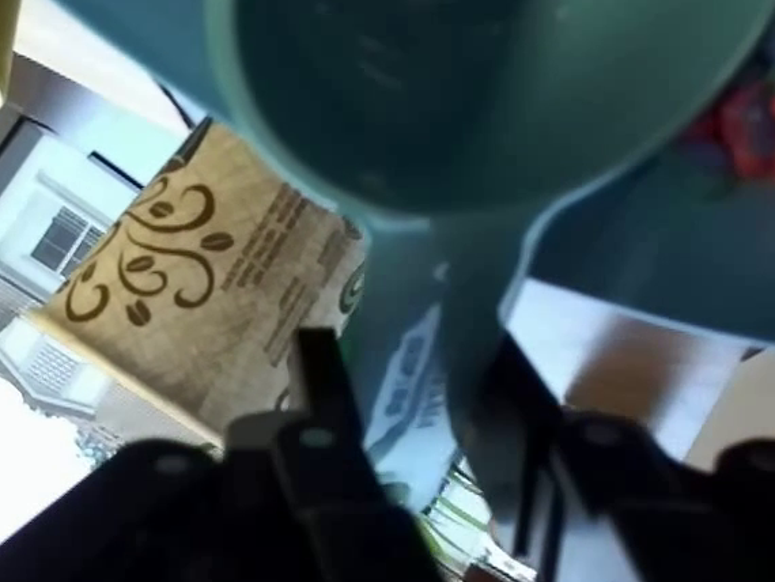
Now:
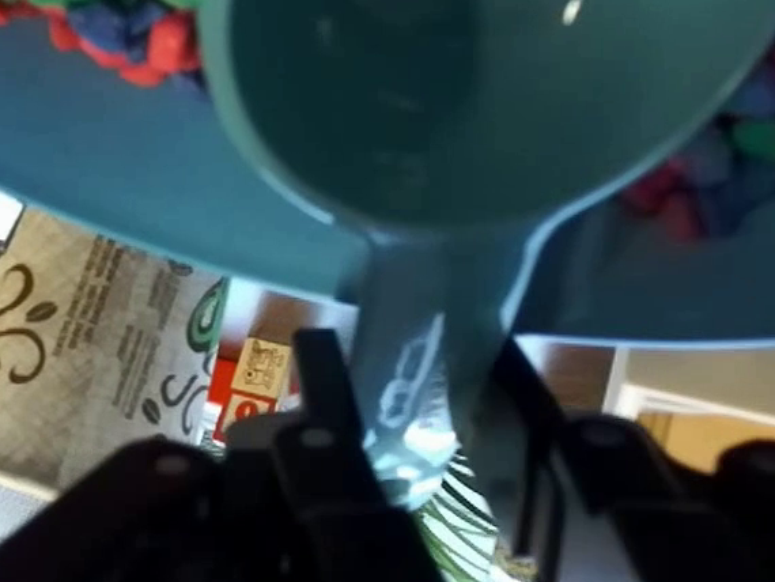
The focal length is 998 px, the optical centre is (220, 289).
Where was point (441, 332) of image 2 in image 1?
moved
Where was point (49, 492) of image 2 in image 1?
[190, 419]
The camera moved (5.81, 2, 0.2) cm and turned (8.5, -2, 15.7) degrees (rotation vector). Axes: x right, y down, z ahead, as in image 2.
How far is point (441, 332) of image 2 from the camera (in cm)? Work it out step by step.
Same point in image 1: it moved, so can't triangulate
Depth by eye ≈ 13.9 cm
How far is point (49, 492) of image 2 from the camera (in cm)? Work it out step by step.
Same point in image 1: (190, 419)
Lens distortion: small
Corrected for the turn = (190, 419) rotated by (-8.5, 2, -15.7) degrees = (282, 570)
Parallax in x = 282 - 49 = 233 px
Pixels from centre = 282 - 220 = 62 px
Depth = (focal length * move right - pixels from centre * move ahead) / parallax = (998 * 5.81 - 62 * 0.2) / 233 = (5798.38 - 12.4) / 233 = 5785.98 / 233 = 24.8 cm
